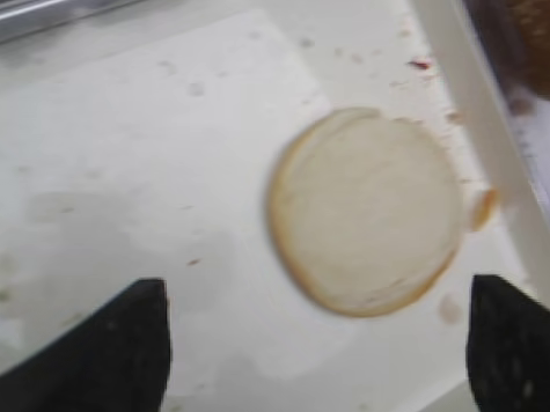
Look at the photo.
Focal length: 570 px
To aim at the tray seen at <115, 138>, where should the TCP go, across and up or down? A rough figure will do.
Answer:
left: 8 centimetres / up: 1 centimetre
How far away from the viewer does the tray seen at <115, 138> sit? A rough figure will do.
Answer:
22 centimetres
